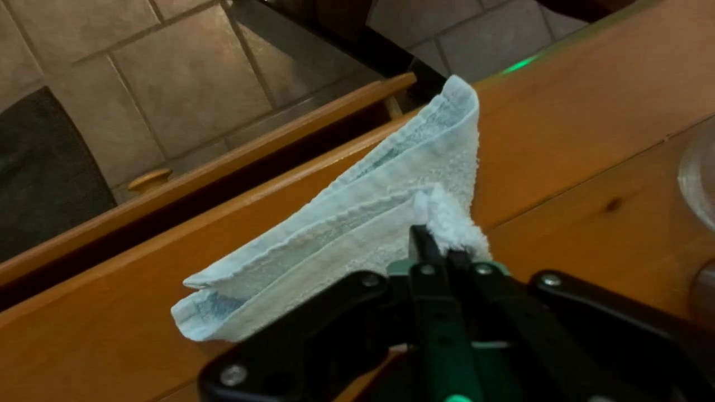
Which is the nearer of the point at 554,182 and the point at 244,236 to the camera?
the point at 244,236

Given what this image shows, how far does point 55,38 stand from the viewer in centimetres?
111.2

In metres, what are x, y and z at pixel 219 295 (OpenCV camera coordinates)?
(-0.080, 0.052, 0.232)

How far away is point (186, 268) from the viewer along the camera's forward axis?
248 millimetres

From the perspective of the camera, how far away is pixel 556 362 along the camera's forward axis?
0.264 feet

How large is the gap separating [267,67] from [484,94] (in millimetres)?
999

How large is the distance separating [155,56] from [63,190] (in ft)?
1.470

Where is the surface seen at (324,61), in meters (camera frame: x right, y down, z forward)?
(-0.101, -0.402, 1.151)

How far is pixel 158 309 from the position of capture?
0.813ft

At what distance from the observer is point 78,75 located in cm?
112.4

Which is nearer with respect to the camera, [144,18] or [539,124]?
[539,124]

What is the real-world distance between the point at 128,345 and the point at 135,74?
3.618ft

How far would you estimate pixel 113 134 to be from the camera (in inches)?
44.70

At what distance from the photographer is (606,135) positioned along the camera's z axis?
0.272 metres

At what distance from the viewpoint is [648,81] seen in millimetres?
272

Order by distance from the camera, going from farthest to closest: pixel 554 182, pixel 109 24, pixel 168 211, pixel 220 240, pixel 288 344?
pixel 109 24
pixel 168 211
pixel 554 182
pixel 220 240
pixel 288 344

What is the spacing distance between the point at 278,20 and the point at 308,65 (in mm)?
150

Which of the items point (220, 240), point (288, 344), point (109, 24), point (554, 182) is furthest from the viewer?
point (109, 24)

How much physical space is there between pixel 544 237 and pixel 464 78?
961 mm

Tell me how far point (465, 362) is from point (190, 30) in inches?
50.03

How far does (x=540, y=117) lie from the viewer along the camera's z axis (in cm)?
26.7

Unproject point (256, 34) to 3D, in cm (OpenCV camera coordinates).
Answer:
(-28.9, -47.5, 114.4)

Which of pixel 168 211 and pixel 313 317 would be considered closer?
pixel 313 317
